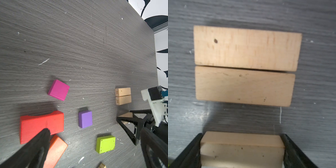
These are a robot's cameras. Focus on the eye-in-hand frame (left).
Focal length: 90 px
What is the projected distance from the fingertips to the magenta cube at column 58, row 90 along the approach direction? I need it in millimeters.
roughly 91 mm
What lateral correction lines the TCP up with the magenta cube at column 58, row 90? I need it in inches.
2.6 in left
